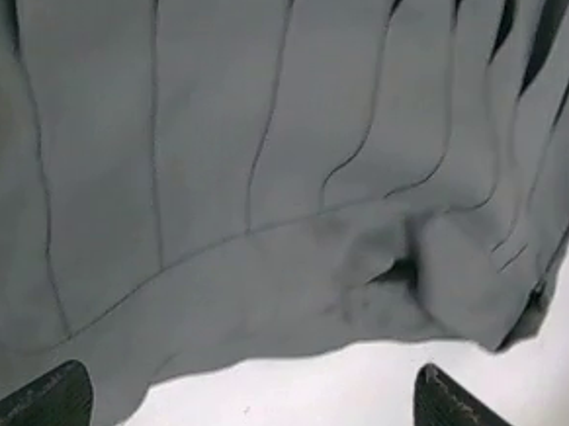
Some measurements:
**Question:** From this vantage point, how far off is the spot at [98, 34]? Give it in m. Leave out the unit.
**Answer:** 0.192

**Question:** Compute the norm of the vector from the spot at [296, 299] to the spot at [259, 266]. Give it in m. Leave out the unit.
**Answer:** 0.033

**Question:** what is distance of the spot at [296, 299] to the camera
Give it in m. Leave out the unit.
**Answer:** 0.309

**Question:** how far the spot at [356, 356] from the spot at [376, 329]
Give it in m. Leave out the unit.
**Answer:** 0.017

